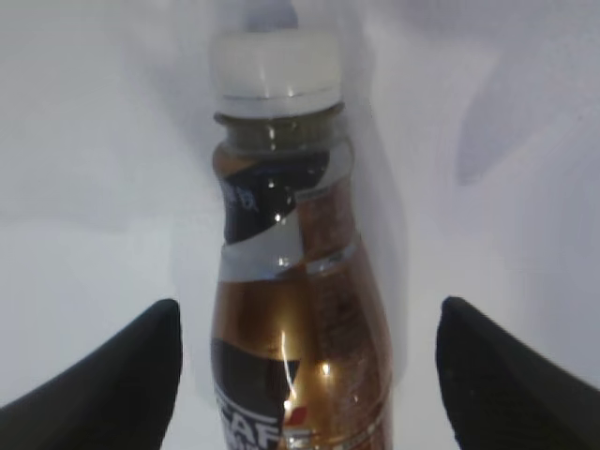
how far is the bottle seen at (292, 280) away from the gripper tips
About 1.5 cm straight-line.

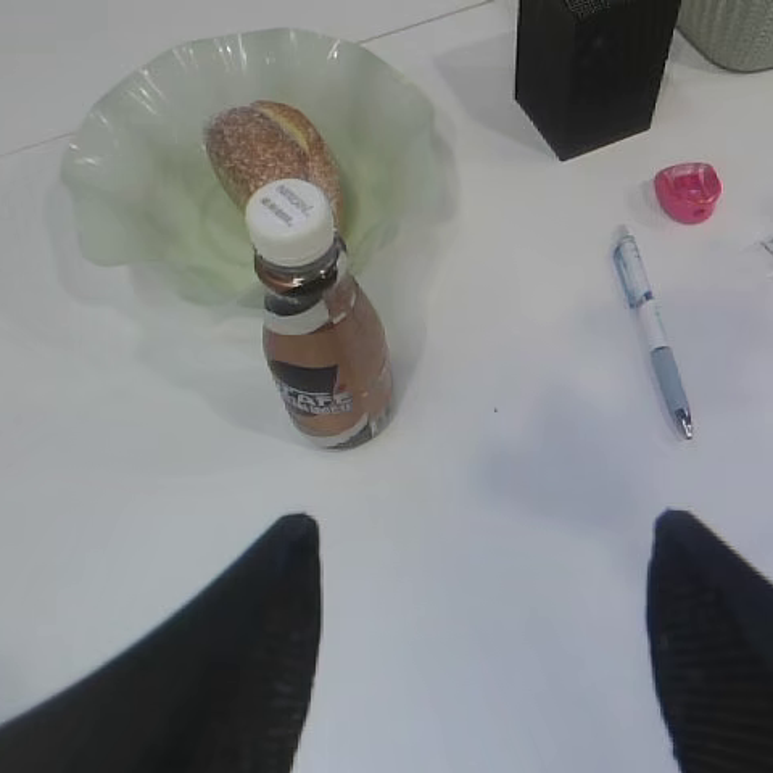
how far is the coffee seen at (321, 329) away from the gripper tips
About 23.3 cm straight-line.

